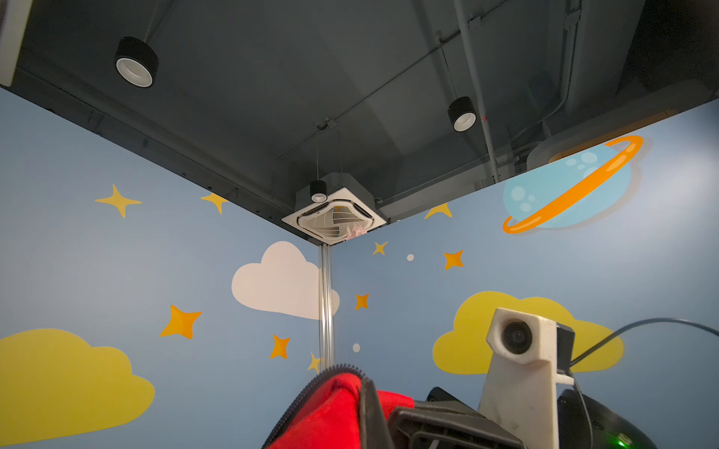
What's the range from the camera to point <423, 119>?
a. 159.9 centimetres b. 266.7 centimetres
b. 266.7 centimetres

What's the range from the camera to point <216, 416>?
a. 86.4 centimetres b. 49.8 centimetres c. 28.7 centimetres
b. 49.8 centimetres

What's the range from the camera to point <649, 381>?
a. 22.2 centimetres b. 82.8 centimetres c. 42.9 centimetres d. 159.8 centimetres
c. 42.9 centimetres

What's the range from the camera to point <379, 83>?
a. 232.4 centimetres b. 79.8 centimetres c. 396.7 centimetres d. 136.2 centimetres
a. 232.4 centimetres

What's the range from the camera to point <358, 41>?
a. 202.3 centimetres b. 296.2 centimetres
a. 202.3 centimetres

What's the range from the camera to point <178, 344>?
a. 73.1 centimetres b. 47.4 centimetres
b. 47.4 centimetres

